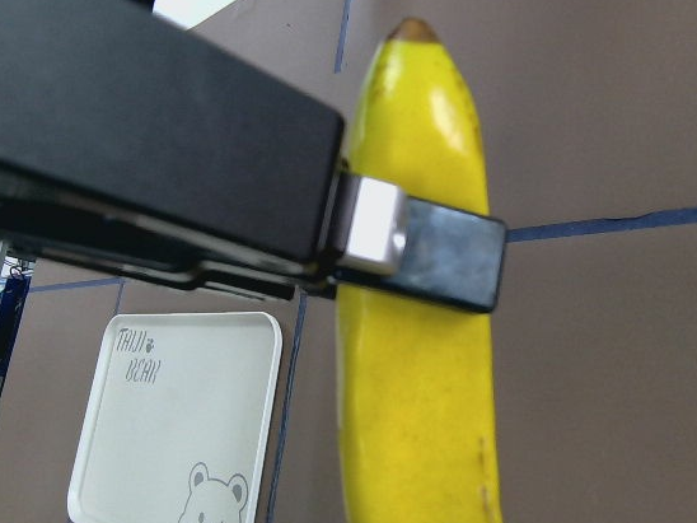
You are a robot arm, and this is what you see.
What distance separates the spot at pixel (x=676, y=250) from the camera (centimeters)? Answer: 34.3 centimeters
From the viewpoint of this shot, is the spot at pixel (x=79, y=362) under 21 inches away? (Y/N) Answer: N
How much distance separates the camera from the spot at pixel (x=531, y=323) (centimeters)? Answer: 39.6 centimeters
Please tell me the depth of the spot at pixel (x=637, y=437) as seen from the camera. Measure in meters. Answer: 0.331 meters
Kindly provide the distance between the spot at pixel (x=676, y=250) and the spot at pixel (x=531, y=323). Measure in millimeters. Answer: 100 millimeters
